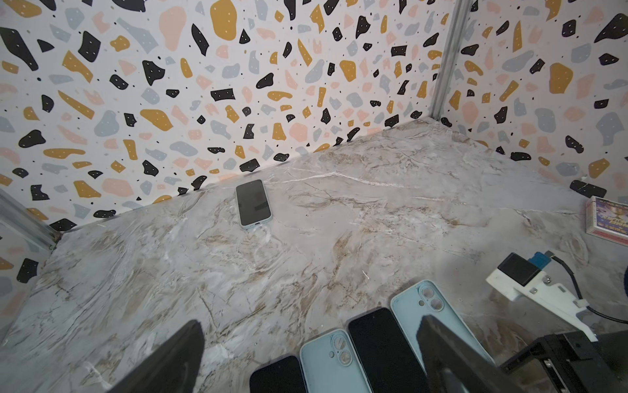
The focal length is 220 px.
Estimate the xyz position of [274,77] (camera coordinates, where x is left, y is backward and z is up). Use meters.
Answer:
(0.090, -0.557, 0.305)

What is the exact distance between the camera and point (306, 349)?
0.315m

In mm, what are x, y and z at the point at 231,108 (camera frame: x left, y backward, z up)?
(200, -562, 235)

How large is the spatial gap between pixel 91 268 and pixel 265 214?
0.379m

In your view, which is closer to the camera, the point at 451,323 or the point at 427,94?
the point at 451,323

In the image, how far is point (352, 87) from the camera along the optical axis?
64.3 centimetres

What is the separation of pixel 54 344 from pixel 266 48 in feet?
2.178

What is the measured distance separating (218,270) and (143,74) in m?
0.414

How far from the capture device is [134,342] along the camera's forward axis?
0.353 meters

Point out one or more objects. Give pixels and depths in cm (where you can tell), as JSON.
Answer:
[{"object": "light blue phone case", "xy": [252, 204], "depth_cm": 53.2}, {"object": "small printed card box", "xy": [608, 218]}]

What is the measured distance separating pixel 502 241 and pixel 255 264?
46.2 cm

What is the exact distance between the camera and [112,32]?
1.358 feet

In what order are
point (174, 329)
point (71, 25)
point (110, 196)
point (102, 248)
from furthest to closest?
point (110, 196) → point (102, 248) → point (71, 25) → point (174, 329)

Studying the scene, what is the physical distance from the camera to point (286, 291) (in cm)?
38.4

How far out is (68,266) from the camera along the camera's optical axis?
0.478 metres

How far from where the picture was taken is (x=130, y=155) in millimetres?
537

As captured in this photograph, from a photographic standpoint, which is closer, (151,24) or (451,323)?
(451,323)

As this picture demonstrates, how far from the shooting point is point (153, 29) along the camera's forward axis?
1.420 feet
